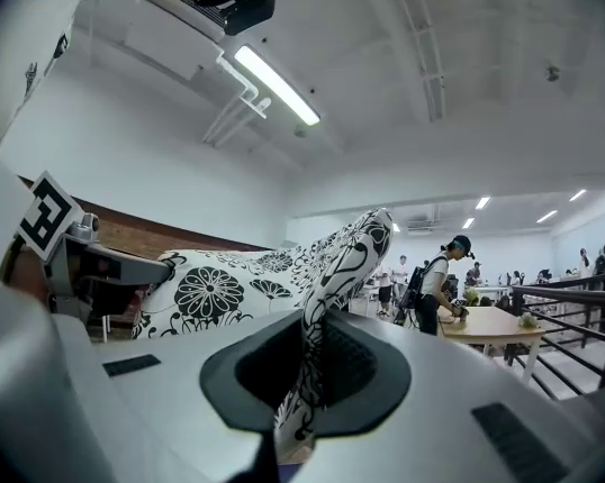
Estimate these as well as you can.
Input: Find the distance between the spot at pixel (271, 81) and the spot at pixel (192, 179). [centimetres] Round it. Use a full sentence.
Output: The distance from the spot at pixel (271, 81) to the spot at pixel (192, 179) is 155 centimetres.
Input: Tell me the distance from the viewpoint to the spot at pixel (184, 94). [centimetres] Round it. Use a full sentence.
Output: By my estimate, the spot at pixel (184, 94) is 155 centimetres from the camera.
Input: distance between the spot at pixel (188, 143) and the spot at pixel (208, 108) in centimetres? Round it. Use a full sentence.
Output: The spot at pixel (208, 108) lies at a distance from the spot at pixel (188, 143) of about 64 centimetres.
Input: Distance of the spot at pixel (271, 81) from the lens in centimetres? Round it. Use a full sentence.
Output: In this image, the depth of the spot at pixel (271, 81) is roughly 116 centimetres.
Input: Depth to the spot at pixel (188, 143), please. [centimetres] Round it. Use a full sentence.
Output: The spot at pixel (188, 143) has a depth from the camera of 180 centimetres.
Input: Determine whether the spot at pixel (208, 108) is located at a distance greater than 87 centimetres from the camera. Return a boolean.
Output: true
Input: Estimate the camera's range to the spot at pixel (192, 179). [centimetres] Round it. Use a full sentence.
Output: The camera is separated from the spot at pixel (192, 179) by 194 centimetres.
